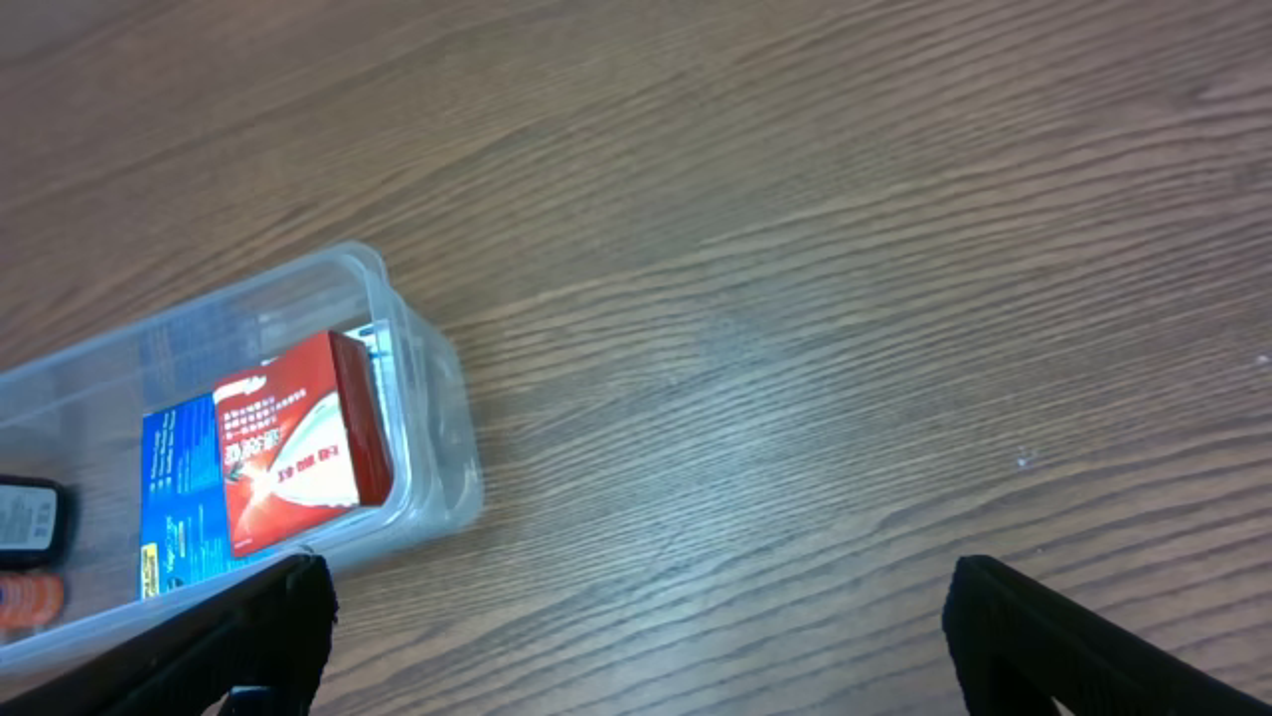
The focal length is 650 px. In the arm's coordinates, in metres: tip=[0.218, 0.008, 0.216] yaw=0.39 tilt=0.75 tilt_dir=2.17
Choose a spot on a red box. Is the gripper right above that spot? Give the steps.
Red box: pixel (307, 470)
Where the gripper would land: (720, 567)
Offset right in the image ≈ -0.177 m
Offset up in the image ≈ 0.039 m
Image right, in the arm's axes = (cos(yaw), sin(yaw)) = (cos(0.39), sin(0.39)) = (0.925, 0.380)
Image up, in the arm's axes = (-sin(yaw), cos(yaw)) = (-0.380, 0.925)
Move = offset right × image right + offset up × image up = -0.177 × (0.925, 0.380) + 0.039 × (-0.380, 0.925) = (-0.179, -0.031) m
Goal = tip + move = (0.218, 0.008) + (-0.179, -0.031) = (0.039, -0.023) m
Length of the move = √((-0.179)² + (-0.031)²) = 0.182 m
Lined up (within 0.02 m)? 0.182 ≥ 0.02, so no
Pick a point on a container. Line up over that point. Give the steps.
Container: pixel (76, 396)
Where the gripper would land: (720, 567)
Offset right in the image ≈ -0.335 m
Offset up in the image ≈ 0.082 m
Image right, in the arm's axes = (cos(yaw), sin(yaw)) = (cos(0.39), sin(0.39)) = (0.925, 0.380)
Image up, in the arm's axes = (-sin(yaw), cos(yaw)) = (-0.380, 0.925)
Move = offset right × image right + offset up × image up = -0.335 × (0.925, 0.380) + 0.082 × (-0.380, 0.925) = (-0.341, -0.051) m
Goal = tip + move = (0.218, 0.008) + (-0.341, -0.051) = (-0.123, -0.043) m
Length of the move = √((-0.341)² + (-0.051)²) = 0.345 m
Lined up to begin with (within 0.02 m)? 0.345 ≥ 0.02, so no
